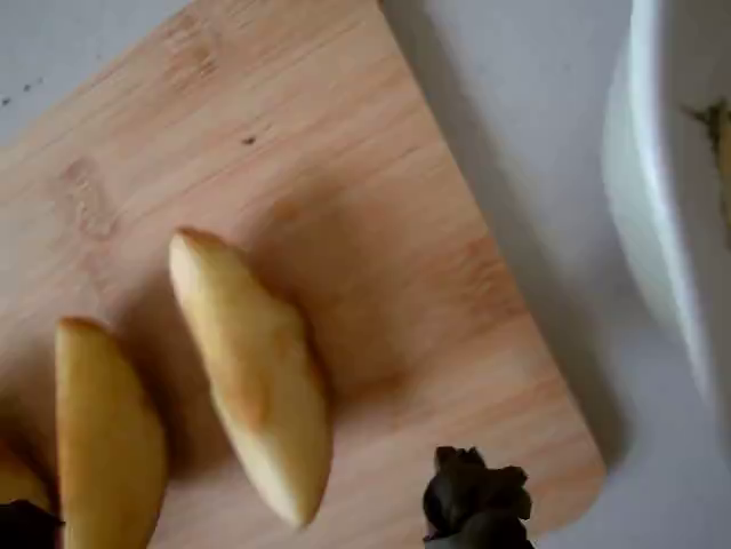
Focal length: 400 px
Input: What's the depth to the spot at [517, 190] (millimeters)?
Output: The depth is 125 mm.
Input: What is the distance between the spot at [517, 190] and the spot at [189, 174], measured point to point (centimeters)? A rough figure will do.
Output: Looks like 11 cm.
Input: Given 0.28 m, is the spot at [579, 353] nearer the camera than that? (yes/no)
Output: Yes
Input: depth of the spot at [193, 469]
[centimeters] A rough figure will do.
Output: The camera is 15 cm from the spot at [193, 469].
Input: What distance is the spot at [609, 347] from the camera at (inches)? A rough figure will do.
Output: Its depth is about 5 in.
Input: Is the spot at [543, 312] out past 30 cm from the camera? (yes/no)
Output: No
